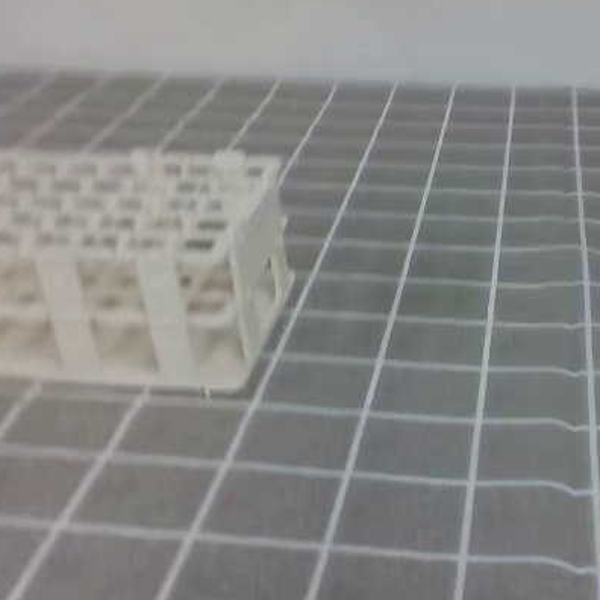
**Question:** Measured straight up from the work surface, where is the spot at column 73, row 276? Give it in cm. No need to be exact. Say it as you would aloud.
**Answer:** five centimetres

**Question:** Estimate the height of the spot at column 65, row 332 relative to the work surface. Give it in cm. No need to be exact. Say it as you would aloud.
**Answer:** three centimetres

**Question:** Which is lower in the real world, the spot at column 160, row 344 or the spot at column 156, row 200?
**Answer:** the spot at column 160, row 344

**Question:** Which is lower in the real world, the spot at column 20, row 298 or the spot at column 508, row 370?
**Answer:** the spot at column 508, row 370

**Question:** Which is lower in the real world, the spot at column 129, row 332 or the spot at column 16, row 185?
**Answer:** the spot at column 129, row 332

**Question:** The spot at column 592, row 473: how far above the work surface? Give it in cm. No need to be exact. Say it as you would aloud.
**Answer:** zero centimetres

